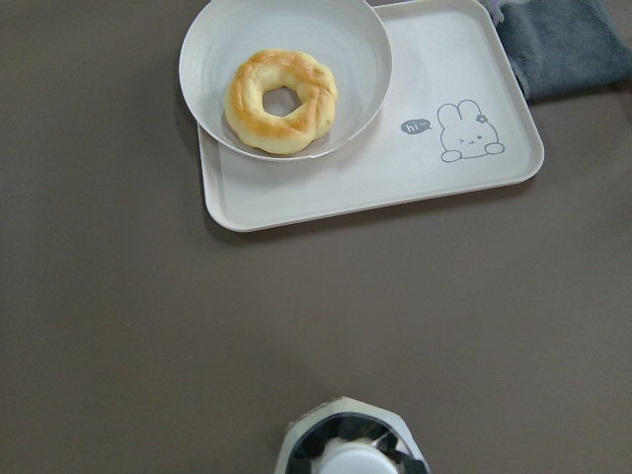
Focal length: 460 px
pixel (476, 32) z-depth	47 centimetres
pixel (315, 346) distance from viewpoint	37 centimetres
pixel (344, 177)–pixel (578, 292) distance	22 centimetres
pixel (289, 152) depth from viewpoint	41 centimetres
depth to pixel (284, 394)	35 centimetres
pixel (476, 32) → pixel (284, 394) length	40 centimetres
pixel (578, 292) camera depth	38 centimetres
